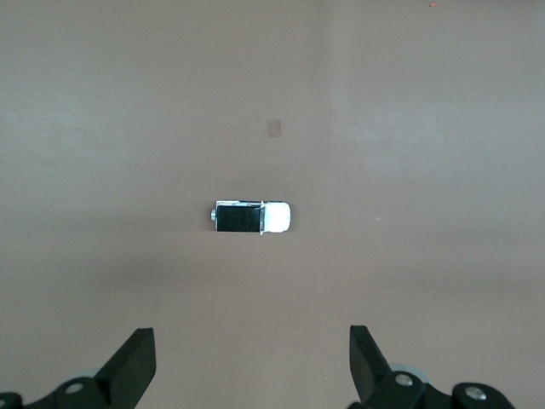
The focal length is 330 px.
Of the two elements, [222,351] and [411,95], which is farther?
[222,351]

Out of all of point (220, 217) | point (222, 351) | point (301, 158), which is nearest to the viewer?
point (220, 217)

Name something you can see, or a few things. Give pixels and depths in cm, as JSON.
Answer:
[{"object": "white jeep toy", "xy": [251, 216], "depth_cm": 53.8}]

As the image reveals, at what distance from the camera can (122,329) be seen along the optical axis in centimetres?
59.9

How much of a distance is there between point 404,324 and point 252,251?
1.048ft

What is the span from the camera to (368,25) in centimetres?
54.8

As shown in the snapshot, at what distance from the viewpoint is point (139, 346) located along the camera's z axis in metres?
0.13

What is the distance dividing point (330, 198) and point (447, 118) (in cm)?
24.7

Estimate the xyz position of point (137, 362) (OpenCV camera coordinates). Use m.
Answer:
(-0.055, 0.062, 0.132)

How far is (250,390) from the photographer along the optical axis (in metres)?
0.62

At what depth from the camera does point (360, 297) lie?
1.999 ft

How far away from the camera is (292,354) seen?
0.62 meters

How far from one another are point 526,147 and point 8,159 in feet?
2.96

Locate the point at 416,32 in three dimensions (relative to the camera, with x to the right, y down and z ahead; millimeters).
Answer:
(239, -296, 552)

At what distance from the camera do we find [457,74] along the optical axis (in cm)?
56.4

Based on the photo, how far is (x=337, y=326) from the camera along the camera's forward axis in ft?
2.02

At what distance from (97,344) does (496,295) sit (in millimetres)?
749

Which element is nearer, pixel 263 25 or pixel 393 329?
pixel 263 25
